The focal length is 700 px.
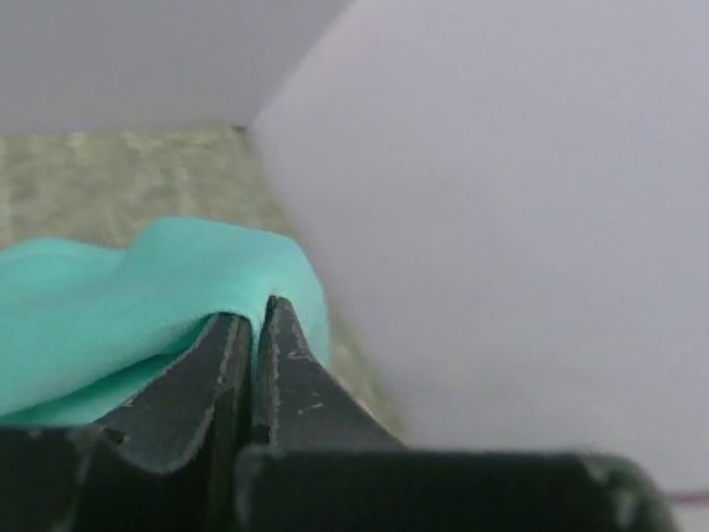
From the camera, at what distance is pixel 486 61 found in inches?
28.34

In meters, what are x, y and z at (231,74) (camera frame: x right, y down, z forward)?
(-0.144, -0.225, 0.804)

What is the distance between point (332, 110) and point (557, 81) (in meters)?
0.281

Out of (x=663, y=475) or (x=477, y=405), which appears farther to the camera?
(x=477, y=405)

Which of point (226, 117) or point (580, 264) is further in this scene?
point (226, 117)

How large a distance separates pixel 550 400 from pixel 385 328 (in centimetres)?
20.6

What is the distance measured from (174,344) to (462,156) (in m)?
0.646

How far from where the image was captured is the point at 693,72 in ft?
1.999

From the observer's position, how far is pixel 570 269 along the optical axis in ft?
2.327

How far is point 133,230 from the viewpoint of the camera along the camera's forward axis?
72.7cm

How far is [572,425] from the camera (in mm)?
739

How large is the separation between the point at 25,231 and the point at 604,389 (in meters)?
0.579

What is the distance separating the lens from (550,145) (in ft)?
2.286

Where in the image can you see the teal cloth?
(61,332)

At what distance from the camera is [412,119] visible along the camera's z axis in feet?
2.576

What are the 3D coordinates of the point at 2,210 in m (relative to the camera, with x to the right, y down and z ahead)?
(-0.333, -0.052, 0.634)

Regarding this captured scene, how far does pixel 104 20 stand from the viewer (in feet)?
1.996

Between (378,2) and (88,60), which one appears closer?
(88,60)
